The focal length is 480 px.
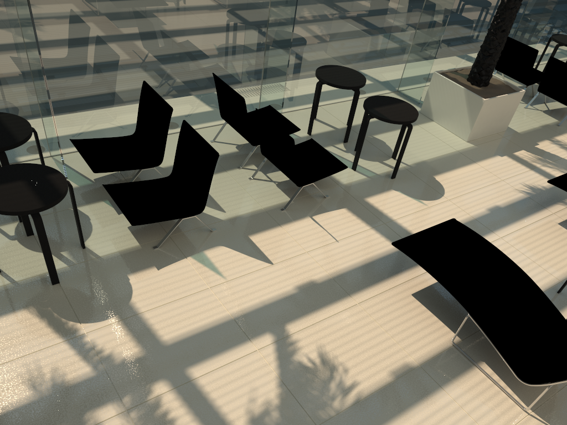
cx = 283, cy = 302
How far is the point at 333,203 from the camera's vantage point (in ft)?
18.6

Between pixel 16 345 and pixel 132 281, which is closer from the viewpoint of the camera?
pixel 16 345

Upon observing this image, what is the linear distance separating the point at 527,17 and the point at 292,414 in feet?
29.7

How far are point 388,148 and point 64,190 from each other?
453 centimetres

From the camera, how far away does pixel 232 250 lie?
4.85 metres

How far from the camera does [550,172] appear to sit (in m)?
6.96

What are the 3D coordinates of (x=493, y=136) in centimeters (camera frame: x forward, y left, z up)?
(753, -327, 259)

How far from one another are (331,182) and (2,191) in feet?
11.8

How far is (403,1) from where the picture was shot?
702 centimetres

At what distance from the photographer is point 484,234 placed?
5.65 meters

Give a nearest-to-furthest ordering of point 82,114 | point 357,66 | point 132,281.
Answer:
point 132,281, point 82,114, point 357,66

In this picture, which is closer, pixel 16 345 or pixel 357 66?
pixel 16 345

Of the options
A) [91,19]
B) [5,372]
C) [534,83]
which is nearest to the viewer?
[5,372]

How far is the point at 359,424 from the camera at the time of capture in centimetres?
368

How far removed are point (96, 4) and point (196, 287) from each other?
3.03 metres

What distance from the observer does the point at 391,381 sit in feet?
13.1

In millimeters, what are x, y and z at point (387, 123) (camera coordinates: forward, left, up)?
(7326, -1576, 2712)

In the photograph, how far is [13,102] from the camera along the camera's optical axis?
4.94 m

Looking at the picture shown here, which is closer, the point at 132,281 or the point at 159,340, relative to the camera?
the point at 159,340

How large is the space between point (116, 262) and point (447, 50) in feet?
22.9

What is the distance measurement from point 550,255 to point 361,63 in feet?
13.3

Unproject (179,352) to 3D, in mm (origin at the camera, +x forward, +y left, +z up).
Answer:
(3905, 844, -409)

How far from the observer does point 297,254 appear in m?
4.95
